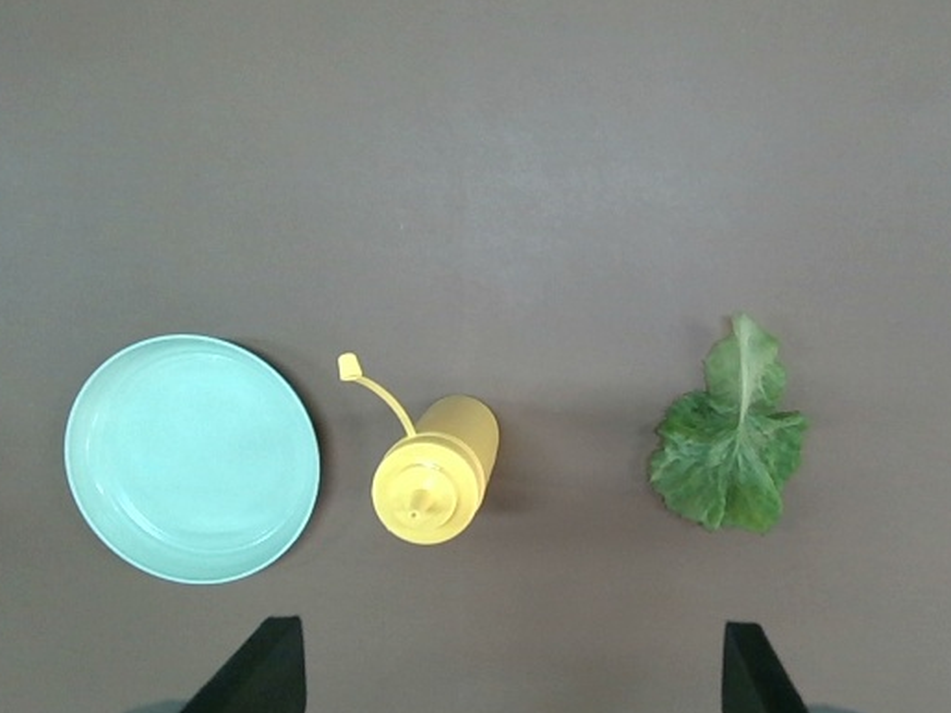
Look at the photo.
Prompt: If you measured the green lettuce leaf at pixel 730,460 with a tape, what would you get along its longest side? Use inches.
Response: 6 inches

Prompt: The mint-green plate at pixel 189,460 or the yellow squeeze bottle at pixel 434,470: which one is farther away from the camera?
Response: The mint-green plate

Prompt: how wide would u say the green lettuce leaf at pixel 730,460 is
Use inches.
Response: 4 inches

